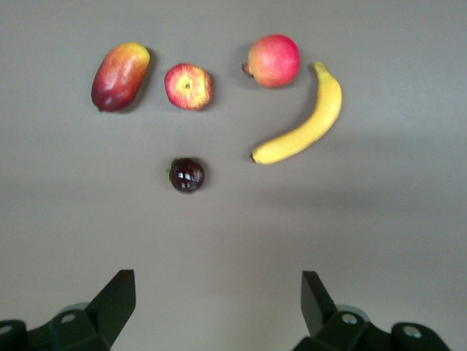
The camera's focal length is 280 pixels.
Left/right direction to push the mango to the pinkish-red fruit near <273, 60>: right.
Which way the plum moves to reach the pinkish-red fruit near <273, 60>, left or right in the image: right.
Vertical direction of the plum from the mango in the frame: down
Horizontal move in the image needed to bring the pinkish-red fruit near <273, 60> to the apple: left.
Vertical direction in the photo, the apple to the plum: down.
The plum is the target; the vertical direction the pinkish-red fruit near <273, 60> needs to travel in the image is down.
